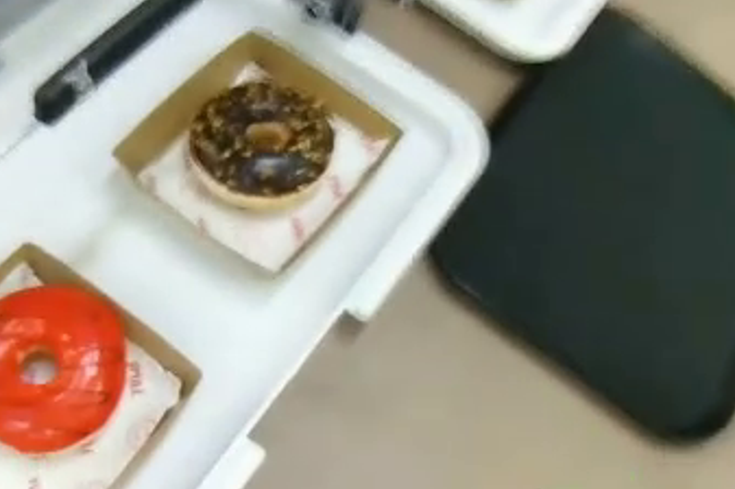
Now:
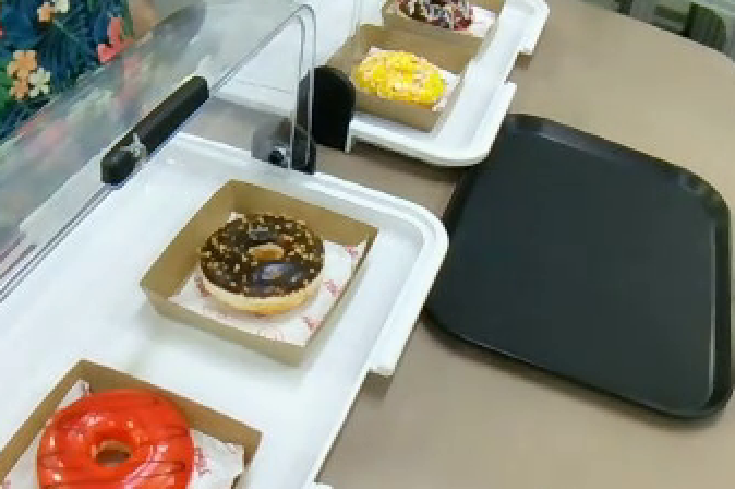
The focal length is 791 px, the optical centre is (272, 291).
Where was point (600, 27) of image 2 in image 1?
out of view
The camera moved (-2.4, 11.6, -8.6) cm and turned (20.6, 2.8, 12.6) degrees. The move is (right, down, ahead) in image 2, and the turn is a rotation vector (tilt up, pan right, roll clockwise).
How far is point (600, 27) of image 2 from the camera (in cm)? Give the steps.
Same point in image 1: out of view, so can't triangulate
Depth by eye ≈ 100.8 cm
